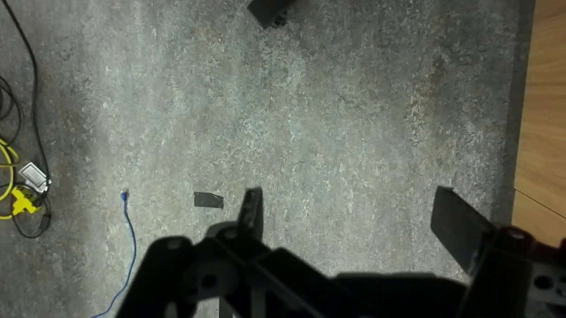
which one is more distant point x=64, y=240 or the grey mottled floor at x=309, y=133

Probably point x=64, y=240.

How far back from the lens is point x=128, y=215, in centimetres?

Roughly 111.8 cm.

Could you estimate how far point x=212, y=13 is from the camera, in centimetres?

Its depth is about 93.1 cm.

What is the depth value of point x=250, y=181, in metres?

Estimated at 1.004 m.

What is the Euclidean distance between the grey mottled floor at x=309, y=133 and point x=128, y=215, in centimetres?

It's about 69.0 cm.

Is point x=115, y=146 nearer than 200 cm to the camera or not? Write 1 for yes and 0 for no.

1

